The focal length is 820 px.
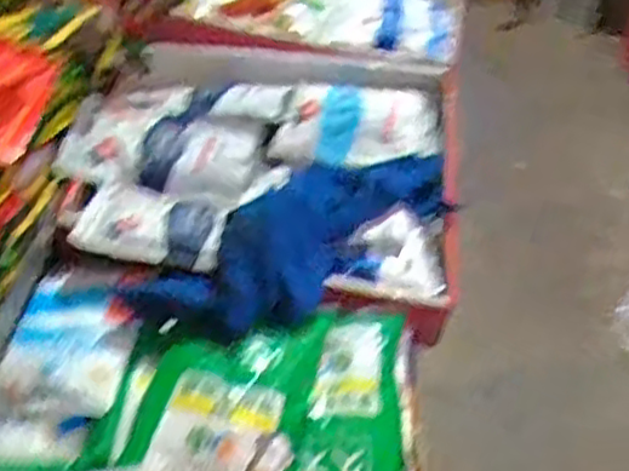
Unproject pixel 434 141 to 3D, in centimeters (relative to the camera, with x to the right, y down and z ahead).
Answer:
(12.4, -9.7, 83.6)

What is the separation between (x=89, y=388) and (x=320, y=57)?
450 mm

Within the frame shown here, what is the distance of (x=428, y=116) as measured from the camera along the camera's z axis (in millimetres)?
856

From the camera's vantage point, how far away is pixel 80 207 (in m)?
0.797

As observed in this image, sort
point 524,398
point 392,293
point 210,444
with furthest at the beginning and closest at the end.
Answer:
point 524,398 > point 392,293 > point 210,444

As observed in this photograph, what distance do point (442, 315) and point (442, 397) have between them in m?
1.115

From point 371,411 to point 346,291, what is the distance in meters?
0.115

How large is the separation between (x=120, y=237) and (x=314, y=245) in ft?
0.567

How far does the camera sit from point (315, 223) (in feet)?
2.508

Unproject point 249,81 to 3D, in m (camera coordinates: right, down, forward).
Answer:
(-0.074, -0.175, 0.933)

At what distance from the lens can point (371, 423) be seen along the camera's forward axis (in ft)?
2.219

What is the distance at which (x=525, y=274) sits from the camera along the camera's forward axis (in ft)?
6.603

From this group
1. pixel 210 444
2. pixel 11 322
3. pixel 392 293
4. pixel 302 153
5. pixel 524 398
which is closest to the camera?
pixel 210 444

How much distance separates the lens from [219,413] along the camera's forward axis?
0.642 metres

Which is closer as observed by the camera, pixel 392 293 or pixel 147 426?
pixel 147 426

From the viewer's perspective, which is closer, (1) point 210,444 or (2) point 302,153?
(1) point 210,444

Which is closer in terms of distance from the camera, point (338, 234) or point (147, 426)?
point (147, 426)

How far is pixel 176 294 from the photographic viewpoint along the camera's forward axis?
2.270 feet

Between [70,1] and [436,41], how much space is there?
0.461 metres

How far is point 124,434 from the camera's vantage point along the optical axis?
65.5 centimetres

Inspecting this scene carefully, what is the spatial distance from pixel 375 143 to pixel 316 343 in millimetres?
243

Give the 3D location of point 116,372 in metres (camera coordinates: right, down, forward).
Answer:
(-0.159, 0.111, 0.666)

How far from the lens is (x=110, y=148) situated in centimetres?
80.9
